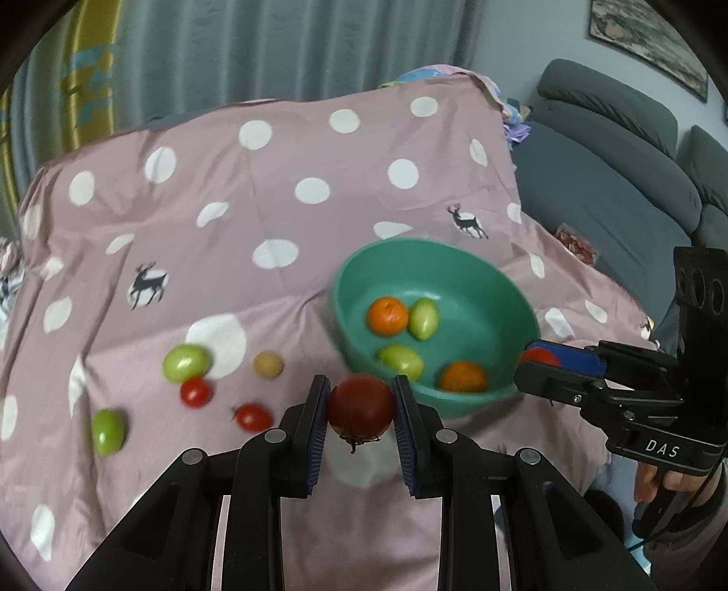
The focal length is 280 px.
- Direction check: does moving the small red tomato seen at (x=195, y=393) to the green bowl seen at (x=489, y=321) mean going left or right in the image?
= right
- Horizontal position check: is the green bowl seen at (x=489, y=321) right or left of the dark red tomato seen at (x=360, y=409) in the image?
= right
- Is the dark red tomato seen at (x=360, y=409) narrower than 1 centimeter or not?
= no
